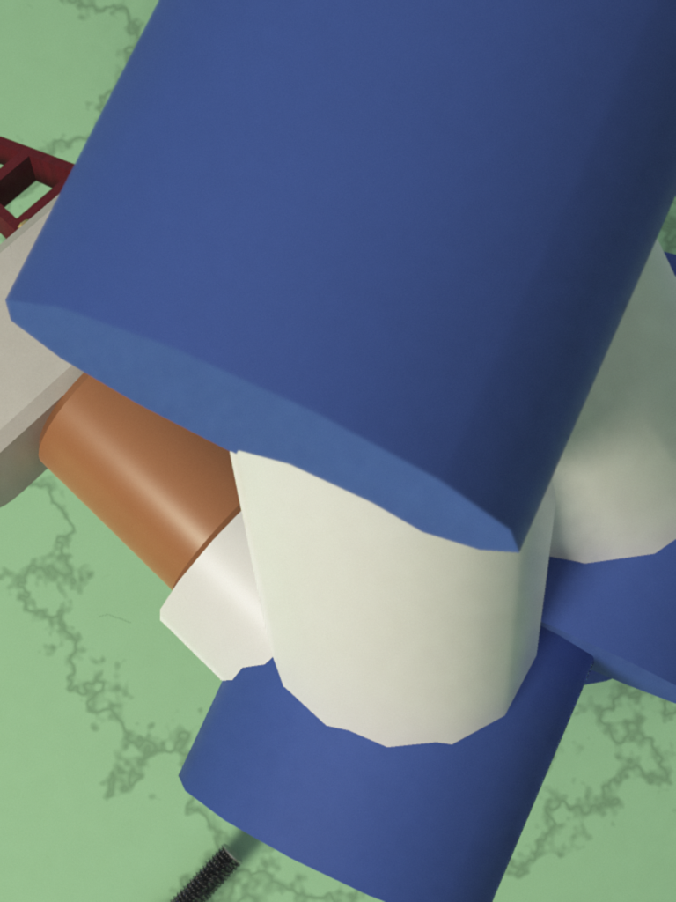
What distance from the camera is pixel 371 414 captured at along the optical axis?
194mm

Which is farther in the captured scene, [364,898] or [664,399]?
[364,898]

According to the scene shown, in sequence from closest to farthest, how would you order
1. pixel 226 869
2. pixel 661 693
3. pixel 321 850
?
pixel 321 850 → pixel 661 693 → pixel 226 869

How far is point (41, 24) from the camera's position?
2.011 ft

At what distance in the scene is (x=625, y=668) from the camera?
1.243 ft

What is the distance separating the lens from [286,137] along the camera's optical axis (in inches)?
7.74

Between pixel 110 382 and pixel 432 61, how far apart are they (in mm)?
105

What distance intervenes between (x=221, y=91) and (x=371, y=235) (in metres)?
0.035

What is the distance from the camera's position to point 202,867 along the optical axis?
1.774 feet

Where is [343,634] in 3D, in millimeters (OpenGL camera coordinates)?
(1, -45, -316)

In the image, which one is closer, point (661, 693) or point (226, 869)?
point (661, 693)

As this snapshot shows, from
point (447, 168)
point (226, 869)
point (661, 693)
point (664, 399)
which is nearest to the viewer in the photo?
point (447, 168)

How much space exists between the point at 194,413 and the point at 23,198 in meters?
0.380

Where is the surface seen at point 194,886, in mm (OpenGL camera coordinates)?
(-60, -181, -536)

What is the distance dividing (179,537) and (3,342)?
82 millimetres

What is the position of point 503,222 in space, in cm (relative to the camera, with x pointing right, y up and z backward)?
(2.6, 3.6, -20.1)

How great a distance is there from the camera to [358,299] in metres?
0.193

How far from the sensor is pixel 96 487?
1.318ft

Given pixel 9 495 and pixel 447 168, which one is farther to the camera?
pixel 9 495

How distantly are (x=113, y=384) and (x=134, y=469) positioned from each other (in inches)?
4.97

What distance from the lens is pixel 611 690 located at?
1.851 ft

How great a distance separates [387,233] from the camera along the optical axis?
19.4 cm

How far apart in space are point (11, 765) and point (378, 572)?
331 millimetres
